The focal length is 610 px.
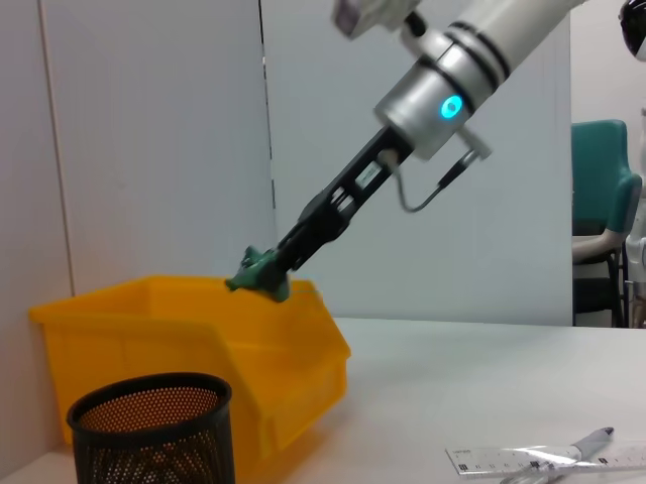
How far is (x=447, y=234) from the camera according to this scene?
0.812 m

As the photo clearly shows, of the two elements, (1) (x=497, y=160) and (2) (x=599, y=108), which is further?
(2) (x=599, y=108)

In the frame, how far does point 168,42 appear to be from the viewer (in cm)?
66.2

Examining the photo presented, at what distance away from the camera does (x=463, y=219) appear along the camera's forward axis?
2.631 feet

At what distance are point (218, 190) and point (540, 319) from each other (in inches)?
17.24

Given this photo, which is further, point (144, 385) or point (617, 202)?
point (617, 202)

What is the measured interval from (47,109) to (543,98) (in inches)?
21.66

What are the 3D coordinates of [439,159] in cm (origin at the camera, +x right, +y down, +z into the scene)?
(16.0, -11.0, 79.9)

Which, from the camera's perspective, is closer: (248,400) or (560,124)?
(248,400)

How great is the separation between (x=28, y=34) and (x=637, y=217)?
6.380ft

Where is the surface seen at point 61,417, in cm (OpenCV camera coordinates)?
(-20.7, 14.2, 50.6)

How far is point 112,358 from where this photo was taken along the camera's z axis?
1.499ft

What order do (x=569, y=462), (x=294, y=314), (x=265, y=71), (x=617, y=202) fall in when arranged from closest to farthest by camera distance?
(x=569, y=462)
(x=294, y=314)
(x=265, y=71)
(x=617, y=202)

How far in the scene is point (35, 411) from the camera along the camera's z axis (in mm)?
492

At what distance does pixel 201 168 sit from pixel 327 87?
0.229 m

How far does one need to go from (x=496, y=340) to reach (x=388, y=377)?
0.554 ft

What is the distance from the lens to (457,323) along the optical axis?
31.61 inches

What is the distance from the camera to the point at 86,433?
288mm

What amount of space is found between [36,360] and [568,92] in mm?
633

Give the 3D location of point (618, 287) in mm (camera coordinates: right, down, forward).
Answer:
(1017, 146, 2090)

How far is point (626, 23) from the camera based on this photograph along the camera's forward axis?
1802 mm

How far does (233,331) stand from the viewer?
554 millimetres

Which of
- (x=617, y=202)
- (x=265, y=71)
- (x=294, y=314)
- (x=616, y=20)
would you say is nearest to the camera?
(x=294, y=314)
